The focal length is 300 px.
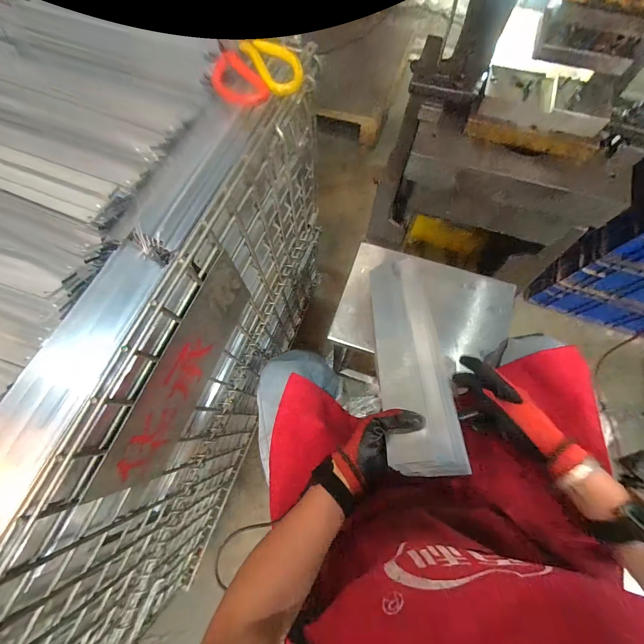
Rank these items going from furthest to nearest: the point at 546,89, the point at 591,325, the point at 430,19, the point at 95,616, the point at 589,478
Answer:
the point at 430,19
the point at 591,325
the point at 546,89
the point at 95,616
the point at 589,478

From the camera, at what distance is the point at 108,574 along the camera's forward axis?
408 millimetres

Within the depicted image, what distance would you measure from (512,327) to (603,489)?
120.0cm

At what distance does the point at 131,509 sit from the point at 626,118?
3.080 feet

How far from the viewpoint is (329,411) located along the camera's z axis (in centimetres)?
58.0

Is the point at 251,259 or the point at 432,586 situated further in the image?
the point at 251,259

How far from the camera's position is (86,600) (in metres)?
0.378

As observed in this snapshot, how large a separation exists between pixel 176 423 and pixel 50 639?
0.255 m

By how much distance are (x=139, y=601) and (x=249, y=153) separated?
0.731 metres

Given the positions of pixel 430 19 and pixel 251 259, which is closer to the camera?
pixel 251 259

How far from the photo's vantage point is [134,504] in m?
0.400

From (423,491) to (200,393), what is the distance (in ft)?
1.173

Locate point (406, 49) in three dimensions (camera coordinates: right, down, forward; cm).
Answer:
(37.2, -120.3, 132.1)

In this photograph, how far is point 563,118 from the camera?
18.67 inches

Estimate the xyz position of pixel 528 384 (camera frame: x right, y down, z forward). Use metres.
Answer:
(0.312, 0.094, 0.452)

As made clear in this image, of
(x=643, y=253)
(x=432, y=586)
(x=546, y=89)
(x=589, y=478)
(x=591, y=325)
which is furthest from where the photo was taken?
(x=591, y=325)

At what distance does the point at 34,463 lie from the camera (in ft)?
0.925

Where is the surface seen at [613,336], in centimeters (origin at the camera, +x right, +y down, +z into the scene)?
(105.6, 5.3, 108.4)

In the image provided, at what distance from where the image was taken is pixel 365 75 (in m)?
1.357

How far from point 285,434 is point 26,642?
1.123 ft

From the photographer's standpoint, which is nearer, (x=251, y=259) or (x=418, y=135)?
(x=251, y=259)

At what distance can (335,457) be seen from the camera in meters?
0.399

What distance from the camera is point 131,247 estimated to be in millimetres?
341
